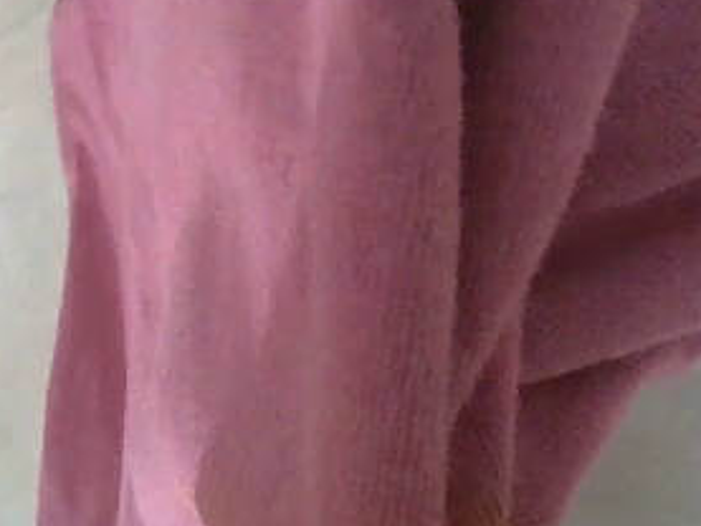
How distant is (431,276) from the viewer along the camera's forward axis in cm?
6.5

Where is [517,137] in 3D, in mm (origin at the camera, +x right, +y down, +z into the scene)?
(12, -9, 73)

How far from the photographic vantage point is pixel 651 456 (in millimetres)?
223

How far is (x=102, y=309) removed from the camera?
0.861ft

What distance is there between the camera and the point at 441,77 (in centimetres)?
6.4

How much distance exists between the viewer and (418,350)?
6.5cm

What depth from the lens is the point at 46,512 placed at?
286 millimetres

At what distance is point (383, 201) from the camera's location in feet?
0.21

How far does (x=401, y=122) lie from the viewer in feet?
0.21

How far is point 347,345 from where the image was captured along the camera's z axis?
66mm
